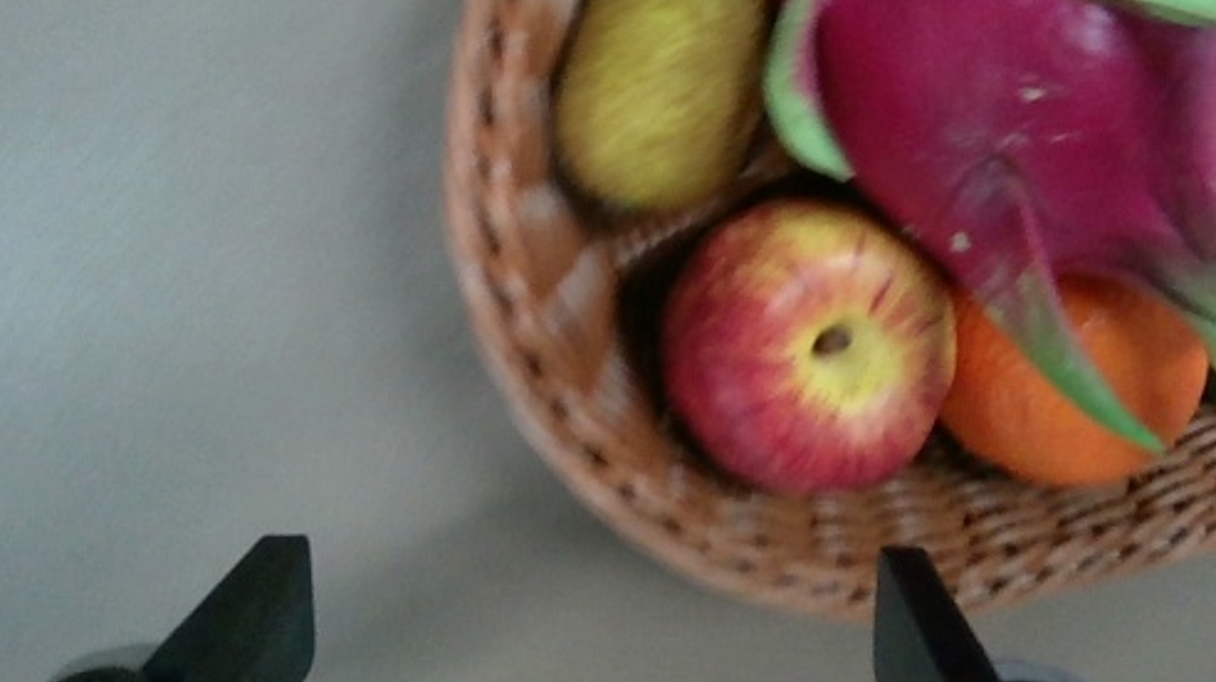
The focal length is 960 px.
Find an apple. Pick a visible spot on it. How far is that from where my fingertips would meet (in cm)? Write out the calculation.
Where the fingertips would meet: at (595, 599), depth ≈ 16.4 cm
Apple: at (809, 324), depth ≈ 22.2 cm
Ahead = object depth − fingertip depth = 22.2 − 16.4 = 5.8 cm
Right of the fingertips ≈ 4.6 cm
Down from the fingertips ≈ -4.2 cm
Total distance = √(ahead² + right² + down²) = √(5.8² + 4.6² + (-4.2)²) = 8.5 cm
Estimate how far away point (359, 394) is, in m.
0.278
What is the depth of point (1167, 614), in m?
0.332
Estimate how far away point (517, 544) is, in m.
0.292
